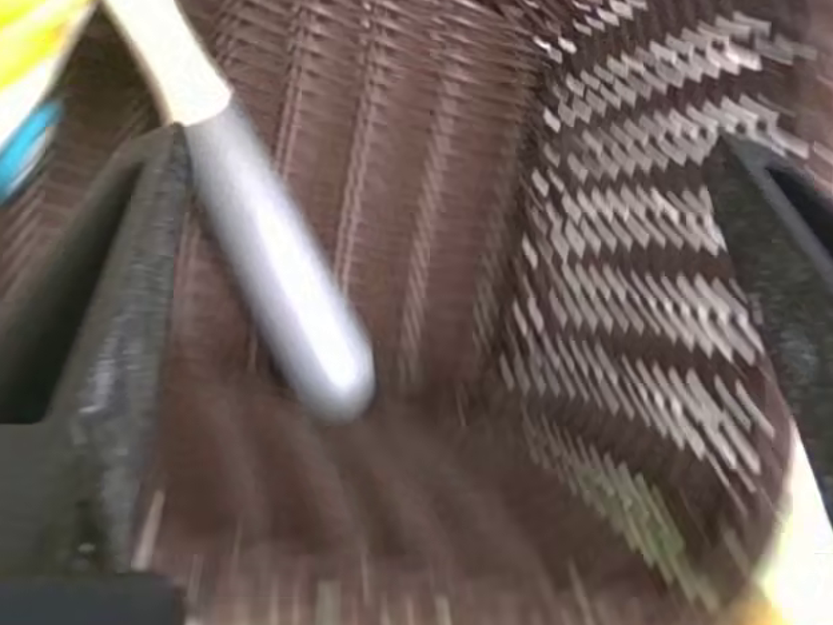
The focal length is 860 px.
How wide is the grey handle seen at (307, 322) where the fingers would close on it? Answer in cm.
2.3 centimeters, roughly.

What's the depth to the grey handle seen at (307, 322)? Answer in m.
It's roughly 0.225 meters from the lens.

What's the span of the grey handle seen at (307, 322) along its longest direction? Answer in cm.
I'd put the grey handle seen at (307, 322) at 8.7 centimeters.

